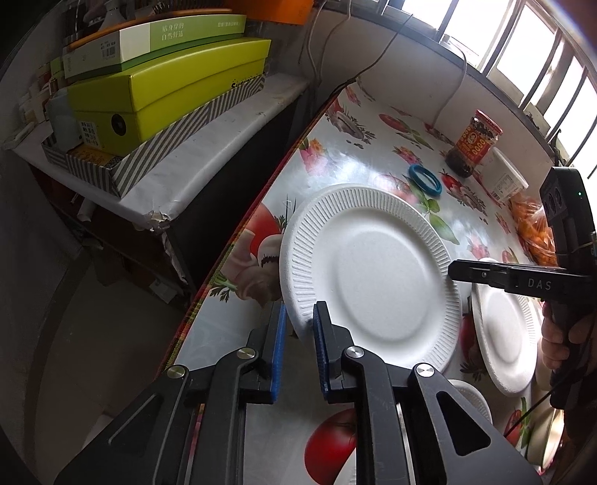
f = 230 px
Operator: Depth reading at the surface at column 406, row 194?
Robot: 24.9 cm
Operator: Give me the depth of the surface at column 218, row 408.
Robot: 5.2 cm
Operator: camera to the surface at column 405, row 324 distance pls
Robot: 15.5 cm
Operator: What depth would a depth sensor at the camera report for the surface at column 334, row 290?
Robot: 15.2 cm
Operator: How far away does the surface at column 304, row 117 sit from the point where this was shot?
Robot: 50.9 cm
